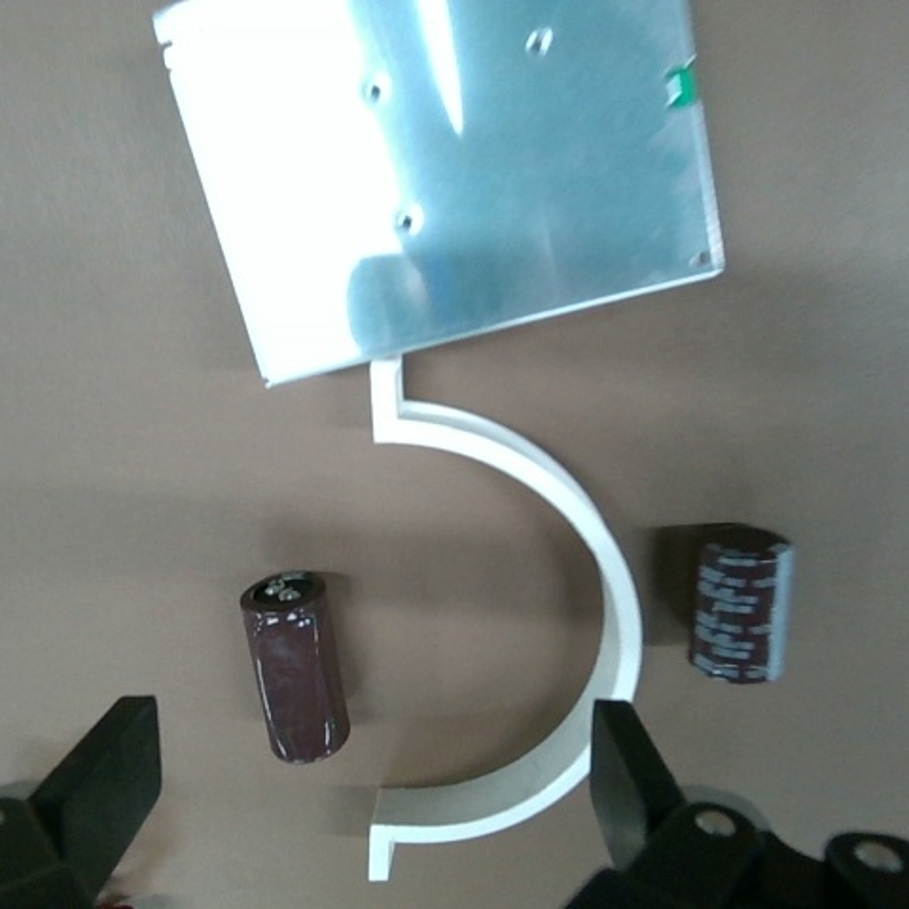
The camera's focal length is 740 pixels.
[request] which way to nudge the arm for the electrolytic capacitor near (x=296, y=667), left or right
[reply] left
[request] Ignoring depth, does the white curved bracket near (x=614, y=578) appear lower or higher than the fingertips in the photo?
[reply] higher
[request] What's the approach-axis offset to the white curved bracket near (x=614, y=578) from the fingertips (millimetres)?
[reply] 74 millimetres
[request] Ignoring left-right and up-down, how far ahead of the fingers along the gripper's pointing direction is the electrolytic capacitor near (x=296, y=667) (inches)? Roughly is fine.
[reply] 3 inches
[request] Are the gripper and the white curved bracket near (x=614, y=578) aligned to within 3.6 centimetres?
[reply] nope
